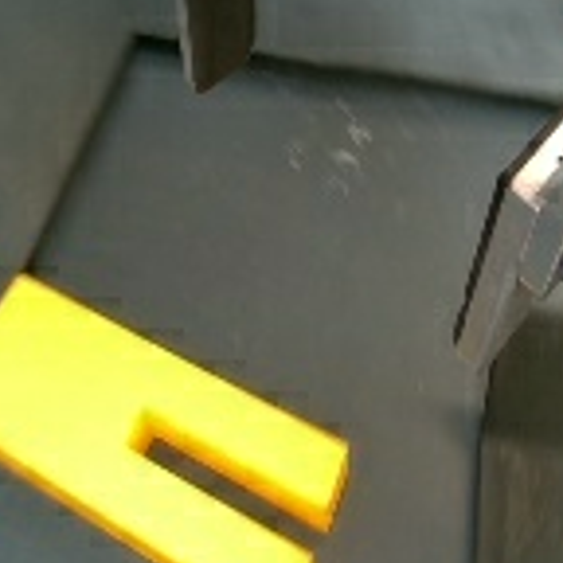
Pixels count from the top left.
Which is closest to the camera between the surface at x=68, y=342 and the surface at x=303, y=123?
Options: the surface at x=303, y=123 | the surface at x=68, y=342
the surface at x=68, y=342
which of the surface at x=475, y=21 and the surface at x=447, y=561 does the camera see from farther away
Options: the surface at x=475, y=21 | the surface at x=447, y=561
the surface at x=475, y=21
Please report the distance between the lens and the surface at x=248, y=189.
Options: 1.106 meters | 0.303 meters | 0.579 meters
0.303 meters
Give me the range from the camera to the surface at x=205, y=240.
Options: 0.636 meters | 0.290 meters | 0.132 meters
0.290 meters
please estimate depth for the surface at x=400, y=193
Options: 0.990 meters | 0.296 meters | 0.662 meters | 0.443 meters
0.296 meters
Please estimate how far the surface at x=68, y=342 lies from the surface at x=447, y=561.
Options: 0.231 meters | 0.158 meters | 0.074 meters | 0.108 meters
0.158 meters
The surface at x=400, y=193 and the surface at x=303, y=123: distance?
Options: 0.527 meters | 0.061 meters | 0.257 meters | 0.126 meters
0.061 meters
